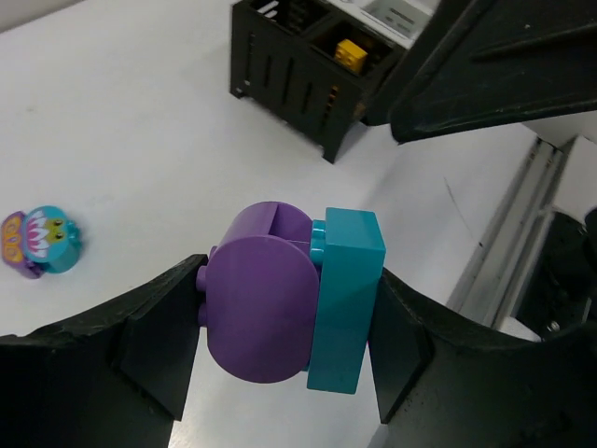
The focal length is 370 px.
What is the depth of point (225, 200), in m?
0.44
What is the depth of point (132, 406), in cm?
8.4
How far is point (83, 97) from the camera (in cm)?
48.1
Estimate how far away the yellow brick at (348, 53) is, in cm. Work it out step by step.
Physical size ≈ 3.9 cm
Endpoints: (337, 46), (363, 64)
Size in the image = √((363 − 337)² + (64 − 46)²) = 32 px
Depth = focal length × physical size ÷ size in the image = 370 × 3.9 ÷ 32 = 45.1 cm
